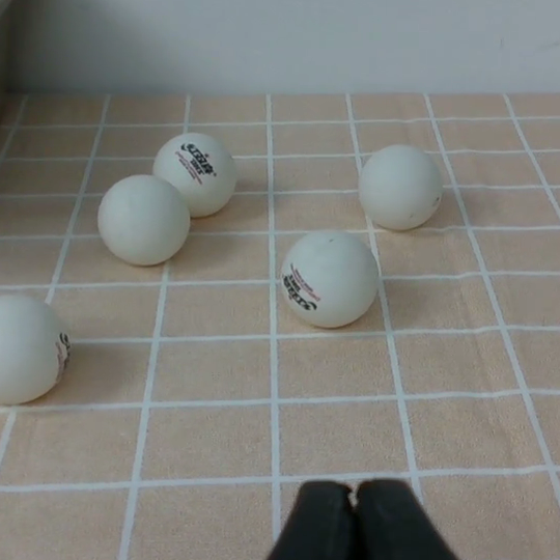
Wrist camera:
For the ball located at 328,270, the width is 39 mm.
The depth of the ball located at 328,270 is 364 mm.
